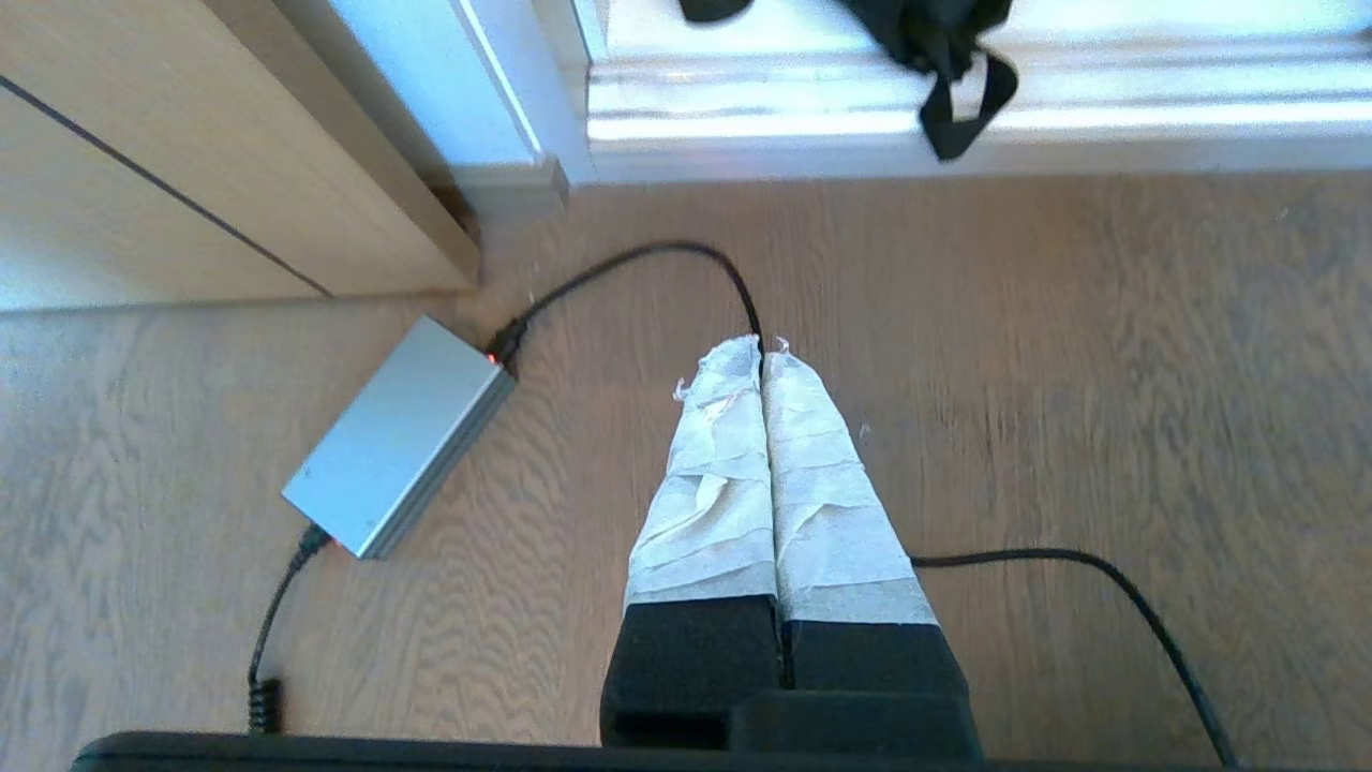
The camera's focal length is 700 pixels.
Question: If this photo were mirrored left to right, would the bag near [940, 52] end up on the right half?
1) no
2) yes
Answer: 1

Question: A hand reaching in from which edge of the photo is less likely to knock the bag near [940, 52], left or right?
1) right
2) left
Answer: 2

